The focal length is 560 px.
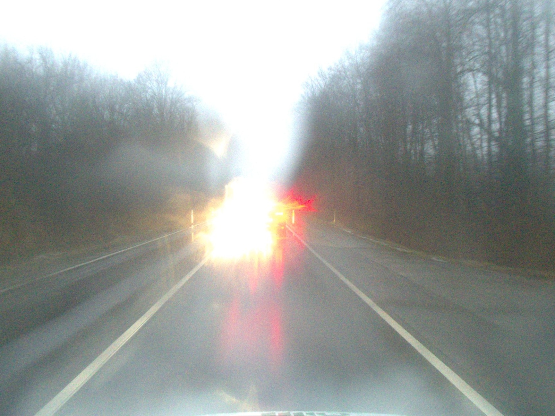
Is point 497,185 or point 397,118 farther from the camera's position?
point 397,118

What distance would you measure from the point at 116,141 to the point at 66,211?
14414 millimetres

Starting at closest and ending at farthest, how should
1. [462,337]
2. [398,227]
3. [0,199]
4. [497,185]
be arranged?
[462,337]
[497,185]
[0,199]
[398,227]

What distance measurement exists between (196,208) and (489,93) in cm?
2682

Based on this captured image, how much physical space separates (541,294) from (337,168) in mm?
51121

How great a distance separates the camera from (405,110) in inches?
1209

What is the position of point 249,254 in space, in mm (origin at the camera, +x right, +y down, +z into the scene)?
(-1203, 1899, 23885)

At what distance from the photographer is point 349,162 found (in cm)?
5432

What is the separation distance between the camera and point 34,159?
29.5 metres

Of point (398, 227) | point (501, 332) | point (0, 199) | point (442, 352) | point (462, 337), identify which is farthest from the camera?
point (398, 227)

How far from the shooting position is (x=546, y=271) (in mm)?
15343

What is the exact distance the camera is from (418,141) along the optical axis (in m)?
32.7

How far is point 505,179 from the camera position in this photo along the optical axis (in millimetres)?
21826

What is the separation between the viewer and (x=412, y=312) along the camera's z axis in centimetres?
811

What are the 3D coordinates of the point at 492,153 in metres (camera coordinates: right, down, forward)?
(8.48, -2.06, 22.09)

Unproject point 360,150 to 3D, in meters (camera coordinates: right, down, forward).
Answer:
(8.09, -5.32, 54.79)

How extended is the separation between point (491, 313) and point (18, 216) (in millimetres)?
20073

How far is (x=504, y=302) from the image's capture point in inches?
399

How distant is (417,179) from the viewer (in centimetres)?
3524

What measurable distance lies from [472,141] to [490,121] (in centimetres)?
625

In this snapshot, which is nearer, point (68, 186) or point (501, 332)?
point (501, 332)

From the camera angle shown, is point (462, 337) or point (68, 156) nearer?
point (462, 337)

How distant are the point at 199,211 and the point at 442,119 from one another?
2155 centimetres
